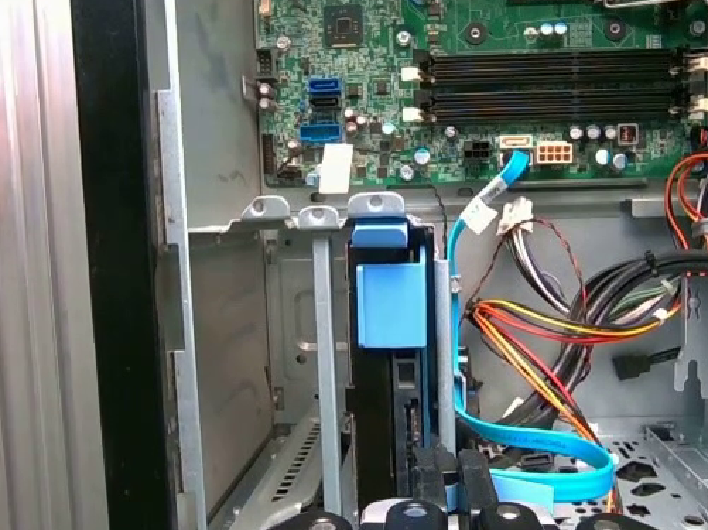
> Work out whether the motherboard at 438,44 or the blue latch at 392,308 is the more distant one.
the motherboard
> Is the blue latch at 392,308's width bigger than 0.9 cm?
yep
